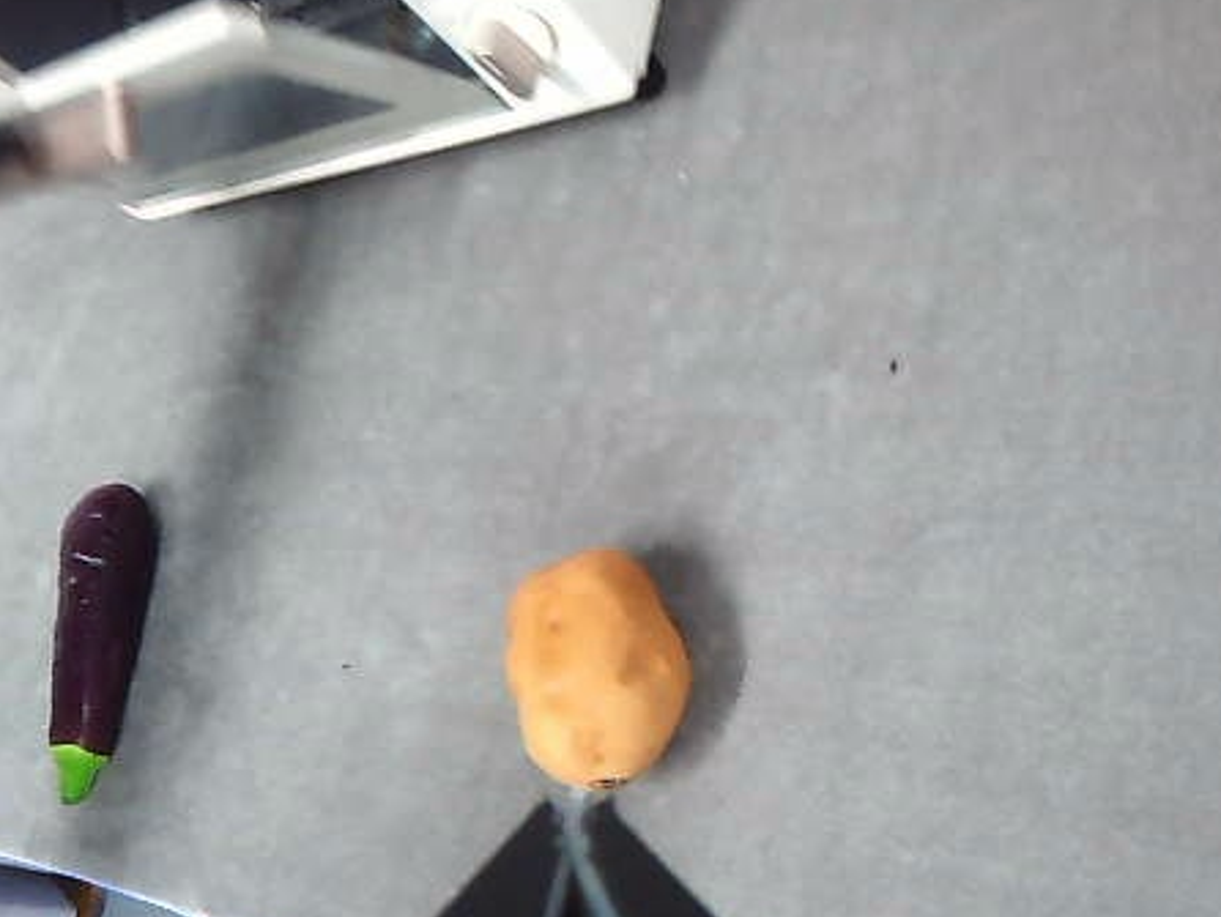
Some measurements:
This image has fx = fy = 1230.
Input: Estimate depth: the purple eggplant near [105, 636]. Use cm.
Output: Roughly 64.0 cm from the viewpoint.
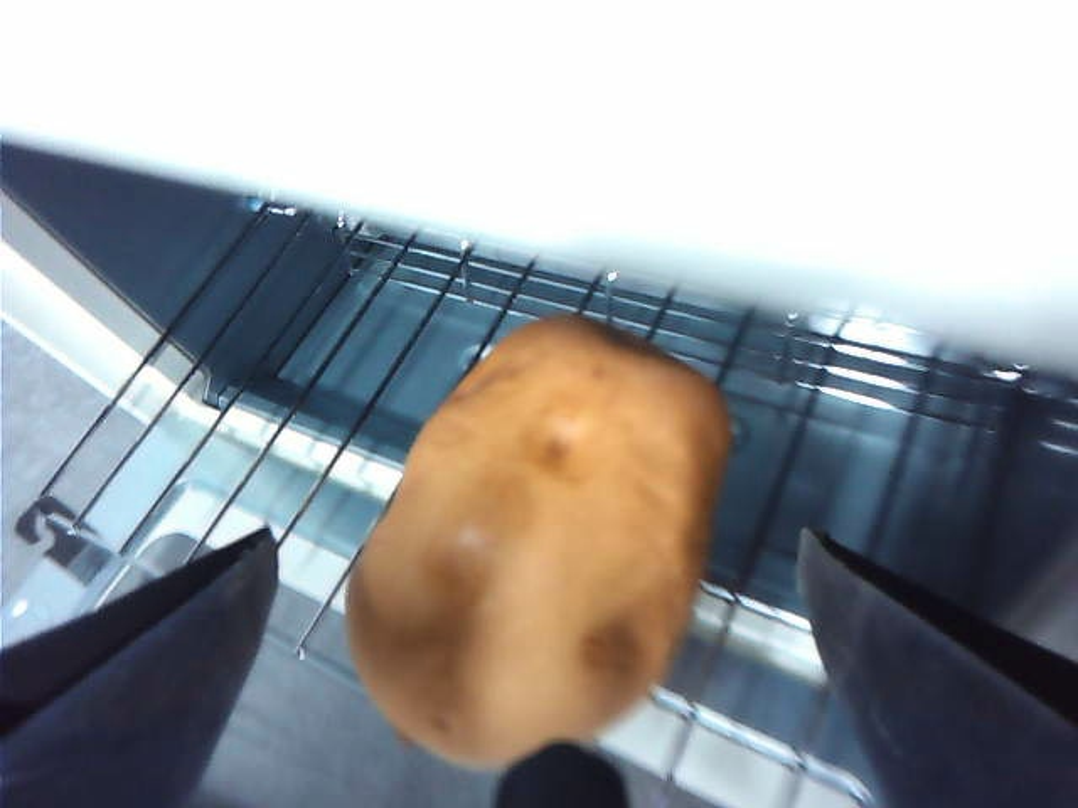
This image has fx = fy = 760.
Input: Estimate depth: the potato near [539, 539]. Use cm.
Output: Roughly 11.7 cm from the viewpoint.
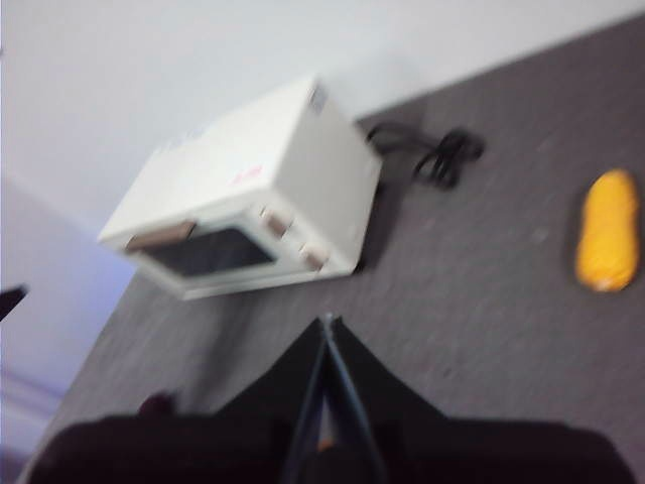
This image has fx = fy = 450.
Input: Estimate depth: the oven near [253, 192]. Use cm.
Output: Roughly 49.0 cm from the viewpoint.
